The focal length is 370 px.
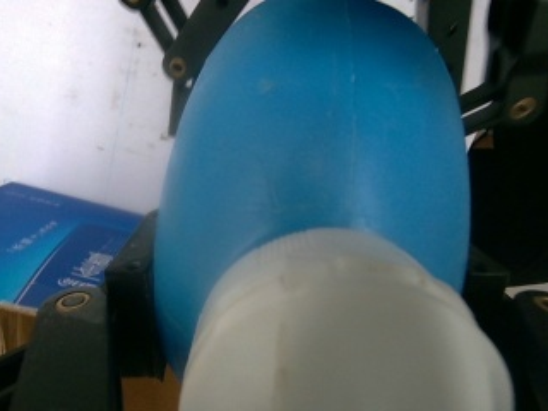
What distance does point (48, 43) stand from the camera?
0.290 meters

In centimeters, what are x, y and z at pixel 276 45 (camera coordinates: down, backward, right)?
(-3.7, -8.5, 0.0)

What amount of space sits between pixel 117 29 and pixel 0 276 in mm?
205

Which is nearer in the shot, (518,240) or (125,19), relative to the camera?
(125,19)

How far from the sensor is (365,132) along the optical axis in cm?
7.8

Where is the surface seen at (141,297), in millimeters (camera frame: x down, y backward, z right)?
(22, -88, -32)

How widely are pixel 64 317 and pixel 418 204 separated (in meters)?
0.079

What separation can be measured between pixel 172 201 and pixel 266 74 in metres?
0.037

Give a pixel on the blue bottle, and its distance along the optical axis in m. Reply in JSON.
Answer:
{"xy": [314, 139], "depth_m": 0.077}

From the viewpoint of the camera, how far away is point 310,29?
8.6 centimetres

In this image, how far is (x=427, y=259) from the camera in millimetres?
82

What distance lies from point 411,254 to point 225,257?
0.039 m

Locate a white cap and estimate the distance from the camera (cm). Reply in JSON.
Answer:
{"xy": [348, 334], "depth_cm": 5.6}

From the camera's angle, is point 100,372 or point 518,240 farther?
point 518,240

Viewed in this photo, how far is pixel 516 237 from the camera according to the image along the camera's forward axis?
422 mm

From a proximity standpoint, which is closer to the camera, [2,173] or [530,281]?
[2,173]

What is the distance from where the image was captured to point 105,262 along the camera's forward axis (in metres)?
0.248

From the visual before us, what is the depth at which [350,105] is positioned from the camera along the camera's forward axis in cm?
7.9

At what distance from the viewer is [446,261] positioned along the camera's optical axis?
0.085 meters
